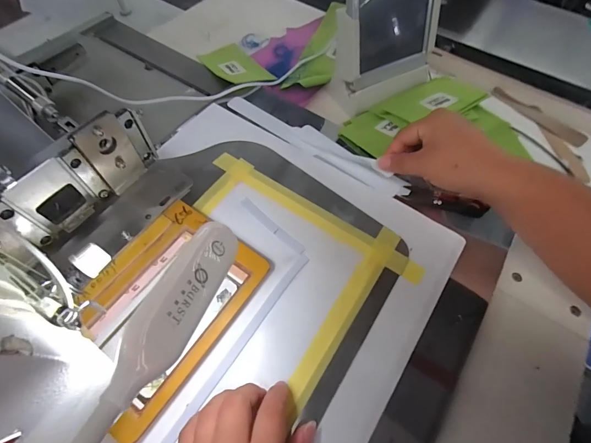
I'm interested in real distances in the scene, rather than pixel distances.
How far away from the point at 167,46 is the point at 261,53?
167 millimetres

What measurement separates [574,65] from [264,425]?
1.852 m

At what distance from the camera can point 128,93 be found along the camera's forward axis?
43.6 cm

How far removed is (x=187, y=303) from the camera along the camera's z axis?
158mm

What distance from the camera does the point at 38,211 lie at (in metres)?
0.307

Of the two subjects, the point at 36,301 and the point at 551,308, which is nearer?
the point at 36,301

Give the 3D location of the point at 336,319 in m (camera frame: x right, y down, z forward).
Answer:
(0.043, 0.102, 0.332)

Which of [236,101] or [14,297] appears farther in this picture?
[236,101]

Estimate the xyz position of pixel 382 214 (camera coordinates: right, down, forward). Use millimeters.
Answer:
(109, -9, 401)

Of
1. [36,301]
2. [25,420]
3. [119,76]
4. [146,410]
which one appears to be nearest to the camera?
[25,420]

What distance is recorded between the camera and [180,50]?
0.567 metres

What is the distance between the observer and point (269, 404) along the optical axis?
0.256 meters

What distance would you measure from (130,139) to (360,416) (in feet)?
1.193

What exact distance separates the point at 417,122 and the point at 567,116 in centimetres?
37.7

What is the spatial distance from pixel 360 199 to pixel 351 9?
9.65 inches

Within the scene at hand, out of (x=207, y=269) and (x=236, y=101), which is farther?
(x=236, y=101)

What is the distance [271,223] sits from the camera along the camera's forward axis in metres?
0.385

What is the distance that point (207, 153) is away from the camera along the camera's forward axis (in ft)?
1.406

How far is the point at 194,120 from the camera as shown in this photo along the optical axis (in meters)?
0.461

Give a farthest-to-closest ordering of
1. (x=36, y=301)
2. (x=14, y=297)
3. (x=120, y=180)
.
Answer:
(x=120, y=180) > (x=36, y=301) > (x=14, y=297)

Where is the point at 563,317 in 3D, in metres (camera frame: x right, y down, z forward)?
(0.305, 0.110, 0.363)

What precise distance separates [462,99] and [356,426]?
1.518 feet

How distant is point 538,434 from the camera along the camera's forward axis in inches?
11.98
